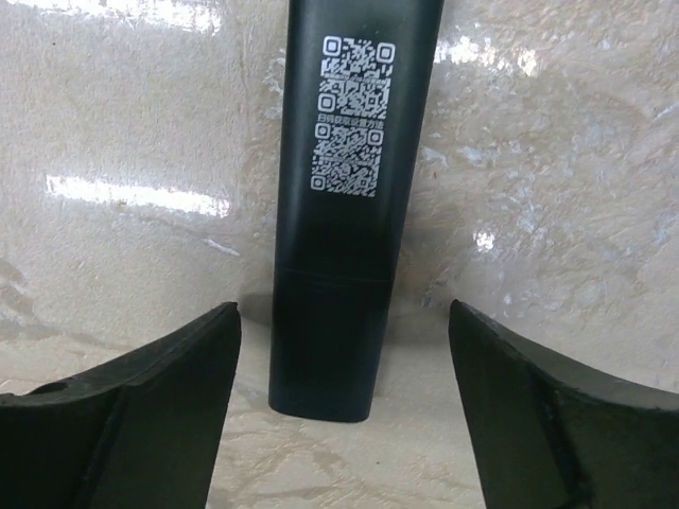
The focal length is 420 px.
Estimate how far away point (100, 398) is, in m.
0.065
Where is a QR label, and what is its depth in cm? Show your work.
Location: (348, 159)
Edge pixels: (344, 193), (360, 40)
Size in the image = sqrt((360 - 344)^2 + (193 - 40)^2) = 154 px
True size: about 3.9 cm
Depth = focal length * true size / size in the image = 420 * 3.9 / 154 = 10.6 cm
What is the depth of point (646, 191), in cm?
13.3
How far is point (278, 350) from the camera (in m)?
0.142
